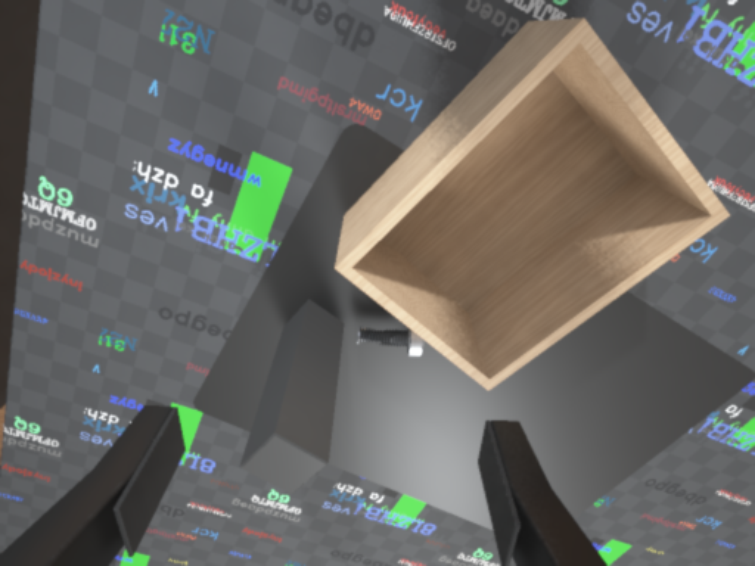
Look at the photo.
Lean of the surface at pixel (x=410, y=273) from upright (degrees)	1°
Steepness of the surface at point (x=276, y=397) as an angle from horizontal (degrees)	89°
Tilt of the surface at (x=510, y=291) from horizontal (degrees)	90°
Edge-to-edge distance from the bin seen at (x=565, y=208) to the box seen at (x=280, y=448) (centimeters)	5.7 cm
